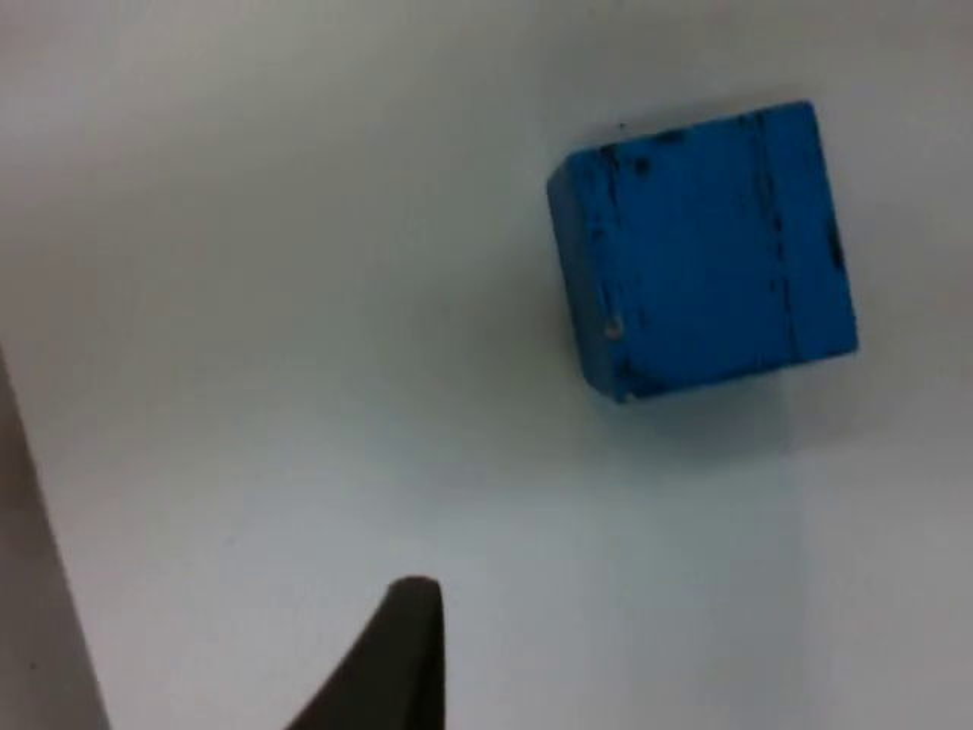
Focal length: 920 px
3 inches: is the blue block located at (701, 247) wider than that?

No

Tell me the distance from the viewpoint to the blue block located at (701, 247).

It's roughly 18.7 centimetres from the lens.

